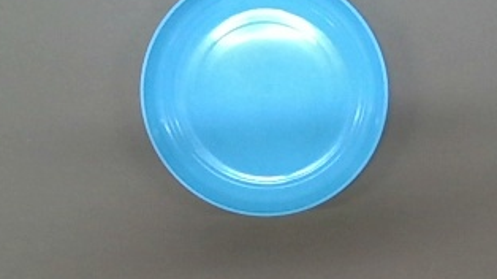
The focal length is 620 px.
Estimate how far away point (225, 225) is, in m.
0.538
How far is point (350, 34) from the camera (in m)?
0.492
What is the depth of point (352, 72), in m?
0.503
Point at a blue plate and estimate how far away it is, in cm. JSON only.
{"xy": [265, 86], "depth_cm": 50.9}
